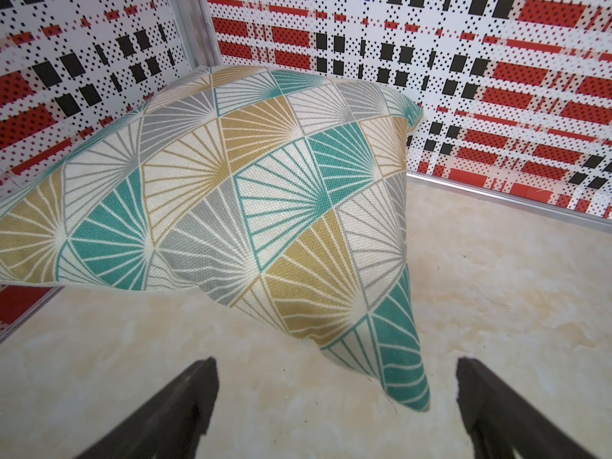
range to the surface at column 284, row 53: 46.2 centimetres
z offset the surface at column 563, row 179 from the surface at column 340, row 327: 23.5 centimetres
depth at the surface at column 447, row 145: 45.9 centimetres
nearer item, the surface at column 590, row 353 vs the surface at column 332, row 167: the surface at column 332, row 167
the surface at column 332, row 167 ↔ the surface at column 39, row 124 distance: 36.1 centimetres
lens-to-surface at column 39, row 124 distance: 34.0 centimetres
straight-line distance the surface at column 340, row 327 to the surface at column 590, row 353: 32.3 centimetres
